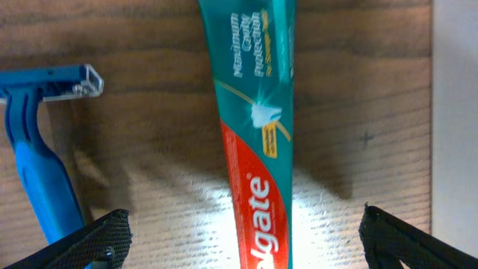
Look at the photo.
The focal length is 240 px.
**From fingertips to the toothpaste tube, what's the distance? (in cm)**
7.1 cm

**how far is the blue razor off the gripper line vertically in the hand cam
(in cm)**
5.2 cm up

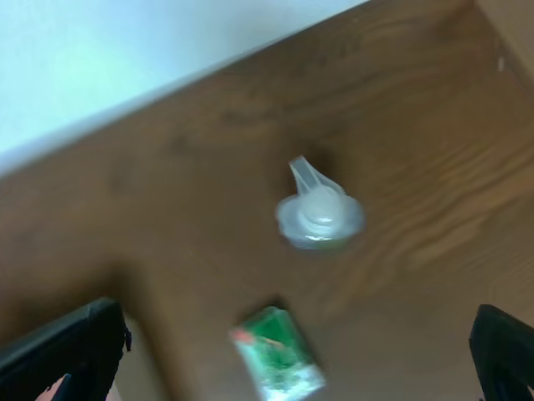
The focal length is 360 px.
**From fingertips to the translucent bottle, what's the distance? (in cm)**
18.5 cm

